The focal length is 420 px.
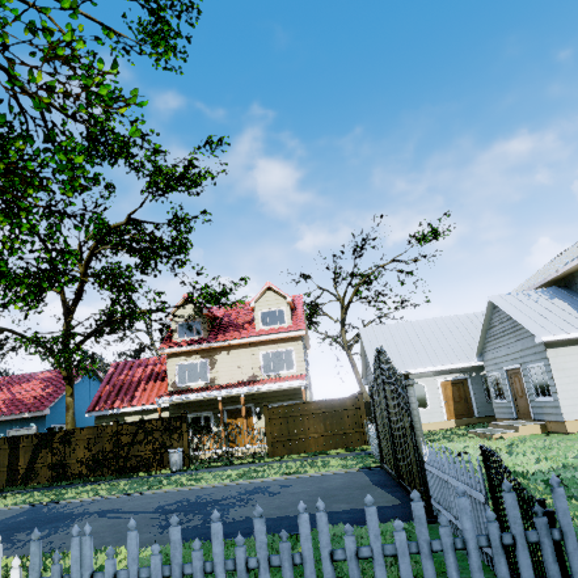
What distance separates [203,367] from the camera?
24.0 m

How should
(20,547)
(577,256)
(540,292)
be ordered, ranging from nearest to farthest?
(20,547), (577,256), (540,292)

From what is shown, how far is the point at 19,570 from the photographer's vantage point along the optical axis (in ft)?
11.3

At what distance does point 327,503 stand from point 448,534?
6651mm

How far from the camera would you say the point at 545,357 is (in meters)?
15.2

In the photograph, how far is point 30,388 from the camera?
90.1ft

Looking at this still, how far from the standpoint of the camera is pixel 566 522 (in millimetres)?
3217

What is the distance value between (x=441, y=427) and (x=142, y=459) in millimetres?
15452

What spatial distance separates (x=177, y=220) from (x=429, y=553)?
1862cm

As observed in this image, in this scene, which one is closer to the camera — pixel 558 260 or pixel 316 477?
pixel 316 477

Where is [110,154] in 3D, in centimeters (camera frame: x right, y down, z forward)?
(-1132, -843, 2695)

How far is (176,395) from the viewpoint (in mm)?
21592

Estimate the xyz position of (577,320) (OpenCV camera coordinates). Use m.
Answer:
(10.61, 1.22, 15.66)

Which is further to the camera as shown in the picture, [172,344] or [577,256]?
[172,344]

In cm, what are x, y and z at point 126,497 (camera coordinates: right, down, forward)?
(-550, 706, 1357)

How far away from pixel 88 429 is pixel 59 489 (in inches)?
127

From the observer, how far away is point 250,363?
23755 millimetres

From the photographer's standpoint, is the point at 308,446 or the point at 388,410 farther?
the point at 308,446

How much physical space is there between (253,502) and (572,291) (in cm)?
1596

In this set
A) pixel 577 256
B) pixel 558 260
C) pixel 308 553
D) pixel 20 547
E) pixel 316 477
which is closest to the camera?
pixel 308 553

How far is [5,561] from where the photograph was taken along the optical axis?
7.21 metres

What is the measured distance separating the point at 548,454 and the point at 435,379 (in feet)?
40.5

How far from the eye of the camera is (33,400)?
25502 millimetres
